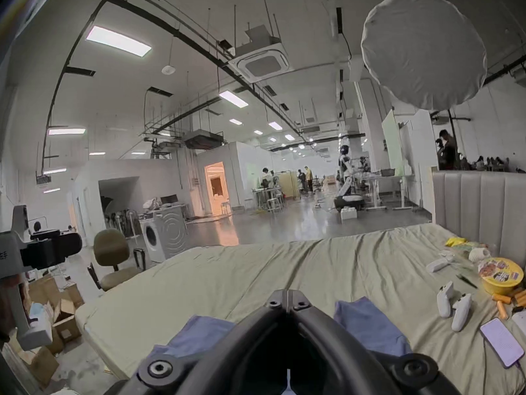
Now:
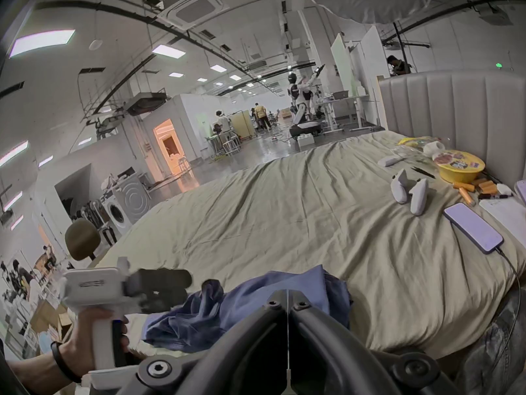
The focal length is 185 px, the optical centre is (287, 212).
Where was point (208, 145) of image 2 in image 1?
[253, 197]
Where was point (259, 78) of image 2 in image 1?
[311, 142]
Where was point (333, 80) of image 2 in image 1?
[381, 154]
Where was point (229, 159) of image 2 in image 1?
[271, 215]
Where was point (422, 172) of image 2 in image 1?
[466, 281]
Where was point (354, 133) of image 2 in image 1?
[397, 214]
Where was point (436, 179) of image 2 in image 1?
[478, 290]
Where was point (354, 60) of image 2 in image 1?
[403, 137]
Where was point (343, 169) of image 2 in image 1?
[393, 269]
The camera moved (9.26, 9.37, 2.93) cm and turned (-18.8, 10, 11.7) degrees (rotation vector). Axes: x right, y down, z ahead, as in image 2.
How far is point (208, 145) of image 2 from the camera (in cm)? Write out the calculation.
Same point in image 1: (253, 197)
Lens distortion: too large to triangulate
Depth by eye ≈ 646.3 cm
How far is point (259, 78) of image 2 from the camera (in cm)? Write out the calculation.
Same point in image 1: (311, 142)
Lens distortion: too large to triangulate
Depth by eye ≈ 591.5 cm
